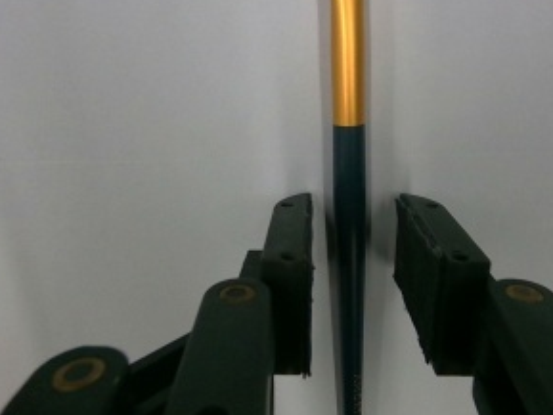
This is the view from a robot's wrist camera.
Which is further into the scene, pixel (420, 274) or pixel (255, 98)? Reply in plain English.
That's pixel (255, 98).
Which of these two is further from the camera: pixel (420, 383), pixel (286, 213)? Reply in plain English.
Pixel (420, 383), I'd say.
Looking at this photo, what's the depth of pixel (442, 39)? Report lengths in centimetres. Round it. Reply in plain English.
Close to 9 cm.
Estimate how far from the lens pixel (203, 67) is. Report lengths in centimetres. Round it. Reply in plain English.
I'd estimate 10 cm.
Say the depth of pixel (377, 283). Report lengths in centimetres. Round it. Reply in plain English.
Pixel (377, 283) sits about 10 cm away.
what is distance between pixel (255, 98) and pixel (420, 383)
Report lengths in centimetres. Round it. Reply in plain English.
~9 cm
